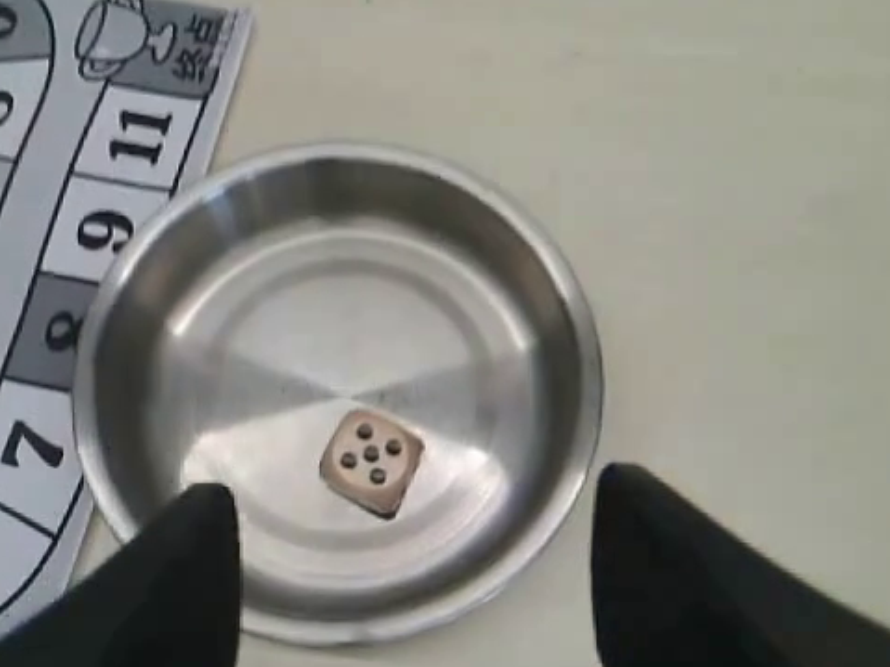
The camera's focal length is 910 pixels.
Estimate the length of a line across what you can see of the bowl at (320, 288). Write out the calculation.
True size ≈ 17.7 cm
Edge pixels: (136, 236), (547, 539)
Size in pixels = √((547 - 136)² + (539 - 236)²) = 511 px
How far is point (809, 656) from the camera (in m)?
0.07
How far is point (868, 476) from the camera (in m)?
0.34
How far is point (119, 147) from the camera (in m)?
0.39
